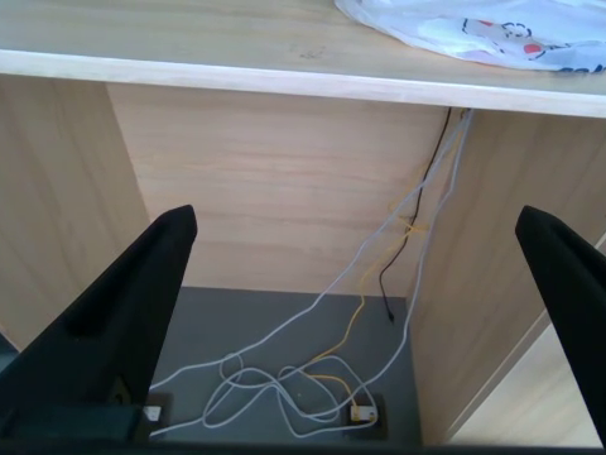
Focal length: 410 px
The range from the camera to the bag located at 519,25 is 12.2 in.
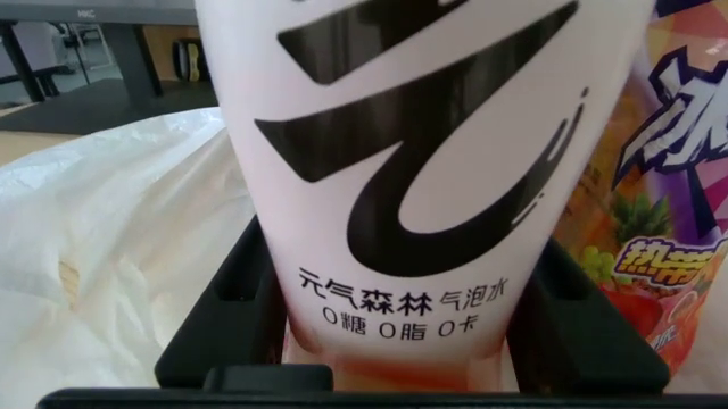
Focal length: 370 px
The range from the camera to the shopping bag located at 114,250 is 5.8 in.
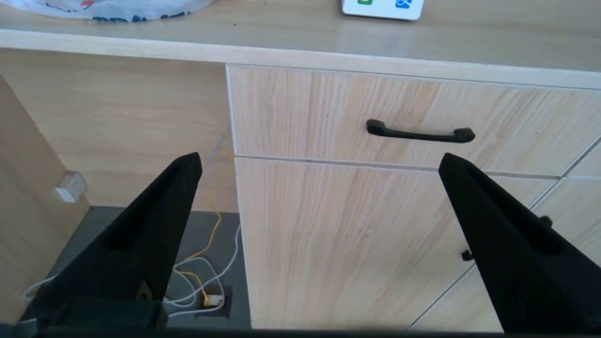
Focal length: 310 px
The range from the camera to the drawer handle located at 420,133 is 14.3 in.
